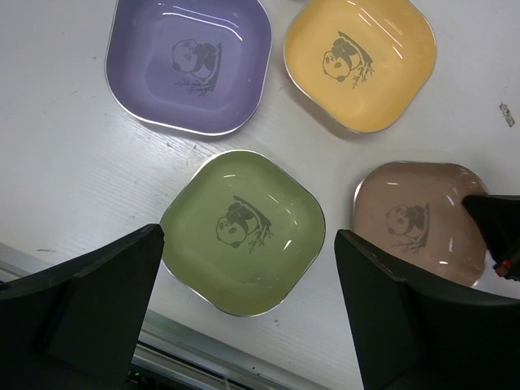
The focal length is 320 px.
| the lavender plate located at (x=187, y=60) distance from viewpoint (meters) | 0.320 |
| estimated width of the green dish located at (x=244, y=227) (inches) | 5.6 |
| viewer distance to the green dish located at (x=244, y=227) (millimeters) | 338 |
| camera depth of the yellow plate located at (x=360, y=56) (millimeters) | 346 |
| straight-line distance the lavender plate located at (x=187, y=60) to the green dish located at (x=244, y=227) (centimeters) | 18.0 |
